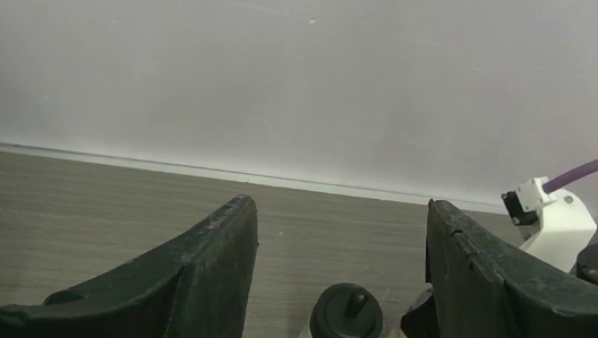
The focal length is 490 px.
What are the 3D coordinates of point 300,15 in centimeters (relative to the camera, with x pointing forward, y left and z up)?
(48.9, -0.2, 15.5)

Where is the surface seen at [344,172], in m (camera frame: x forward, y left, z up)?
(0.661, -0.063, -0.004)

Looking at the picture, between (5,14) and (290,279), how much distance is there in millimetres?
394

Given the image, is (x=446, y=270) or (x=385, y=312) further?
(x=385, y=312)

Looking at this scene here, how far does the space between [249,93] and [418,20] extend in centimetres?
20.4

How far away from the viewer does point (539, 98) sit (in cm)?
56.4

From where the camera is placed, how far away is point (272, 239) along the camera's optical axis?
59.3cm

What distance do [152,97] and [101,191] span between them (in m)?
0.125

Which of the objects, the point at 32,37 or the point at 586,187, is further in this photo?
the point at 586,187

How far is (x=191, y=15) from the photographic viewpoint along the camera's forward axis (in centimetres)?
49.1

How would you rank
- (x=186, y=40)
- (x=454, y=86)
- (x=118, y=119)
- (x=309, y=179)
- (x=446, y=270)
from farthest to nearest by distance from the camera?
(x=309, y=179)
(x=118, y=119)
(x=454, y=86)
(x=186, y=40)
(x=446, y=270)

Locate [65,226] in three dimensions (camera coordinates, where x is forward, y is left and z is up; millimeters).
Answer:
(554, 249, -61)

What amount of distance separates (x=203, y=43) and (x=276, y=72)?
83 millimetres

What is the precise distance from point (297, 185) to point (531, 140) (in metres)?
0.315

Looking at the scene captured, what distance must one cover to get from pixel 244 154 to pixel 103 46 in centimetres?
20.6

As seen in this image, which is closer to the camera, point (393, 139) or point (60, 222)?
point (60, 222)

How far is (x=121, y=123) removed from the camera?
23.56 inches

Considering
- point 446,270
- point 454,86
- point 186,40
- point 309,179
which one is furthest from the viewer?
point 309,179

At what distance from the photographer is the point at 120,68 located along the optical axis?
539mm

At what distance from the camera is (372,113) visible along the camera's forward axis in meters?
0.586

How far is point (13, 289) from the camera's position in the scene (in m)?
0.501

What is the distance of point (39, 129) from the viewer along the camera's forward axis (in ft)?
1.991

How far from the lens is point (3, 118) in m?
0.594
